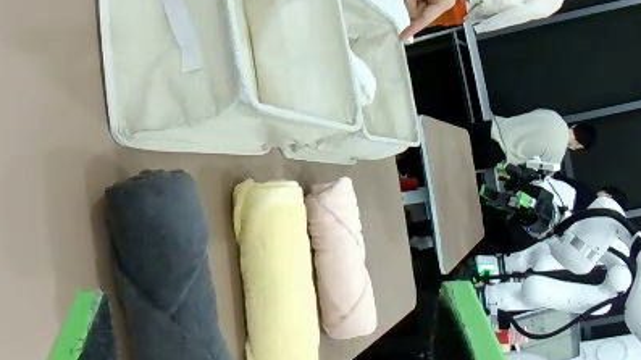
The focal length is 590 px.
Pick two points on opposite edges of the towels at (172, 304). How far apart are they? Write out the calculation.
Actual size ≈ 7.7 cm
Edges: (121, 316), (216, 295)
Size in the image = √((216 - 121)² + (316 - 295)²) = 97 px
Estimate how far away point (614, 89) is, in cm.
395.3
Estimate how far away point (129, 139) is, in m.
0.490
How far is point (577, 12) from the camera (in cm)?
409.1
